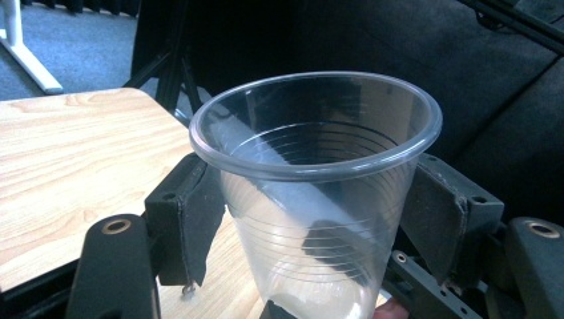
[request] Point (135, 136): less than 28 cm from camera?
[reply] no
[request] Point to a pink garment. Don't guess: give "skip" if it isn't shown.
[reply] skip
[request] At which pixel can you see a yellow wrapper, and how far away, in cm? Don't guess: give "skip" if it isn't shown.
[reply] skip
